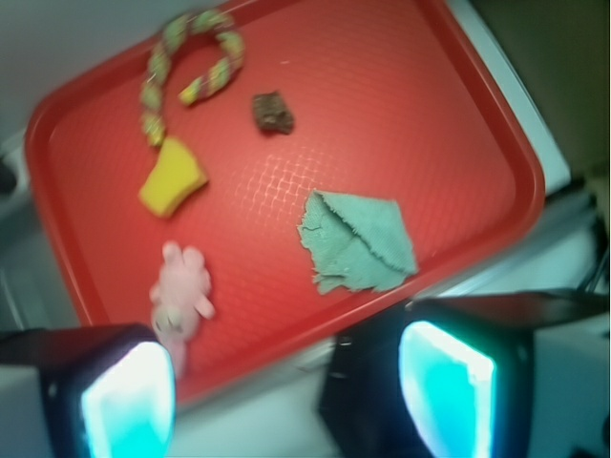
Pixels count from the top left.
Prompt: Estimate the distance that separates the point at column 189, row 227 and the point at column 115, row 25. In millimetres, please. No need to be exact. Don't use digits.
Response: One hundred ninety-three millimetres.

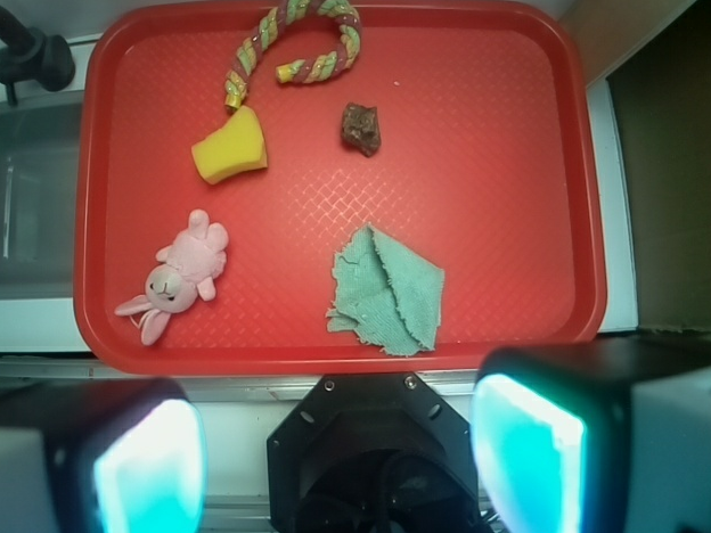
Prompt: Estimate the distance that separates the point at column 425, row 421 and the point at column 460, row 227. In millimetres, please. No need to be exact. Don't use digits.
Response: One hundred fifty-one millimetres.

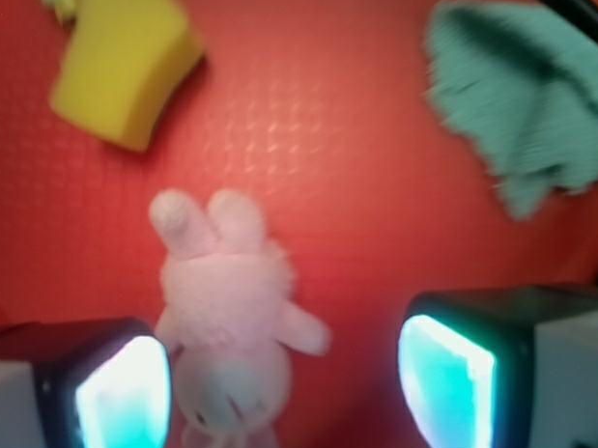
Prompt: Estimate the distance that separates the point at column 214, row 217 and the point at column 458, row 200. In millimetres, please. No need to be exact. Don't use digits.
Response: Ninety-one millimetres.

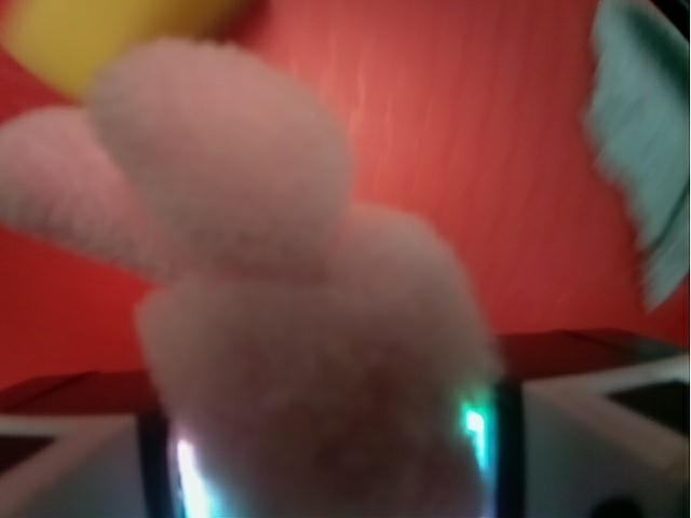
Prompt: Estimate the distance that separates the point at column 511, row 220 and the point at column 522, row 148. In millimetres, please. No need to be exact. Don't use digits.
Response: Twenty millimetres.

